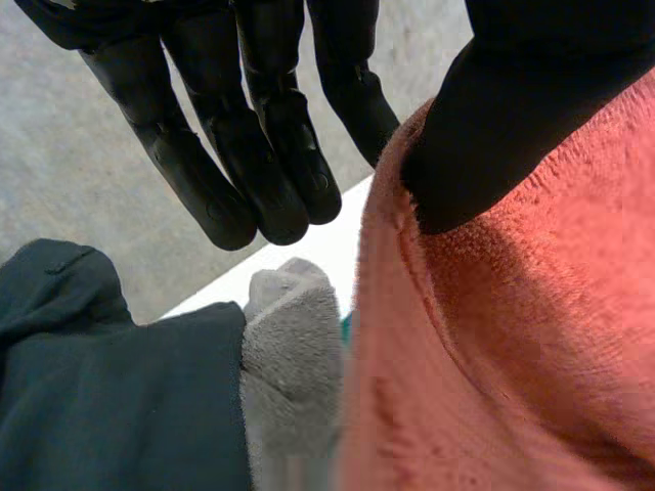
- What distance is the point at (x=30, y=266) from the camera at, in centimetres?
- 35.2 centimetres.
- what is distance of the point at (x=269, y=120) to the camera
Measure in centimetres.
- 13.6 centimetres.
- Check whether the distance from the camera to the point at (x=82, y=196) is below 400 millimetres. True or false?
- False.
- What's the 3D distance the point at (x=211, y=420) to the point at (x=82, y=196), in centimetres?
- 49.3 centimetres.
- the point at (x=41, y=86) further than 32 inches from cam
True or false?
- False.
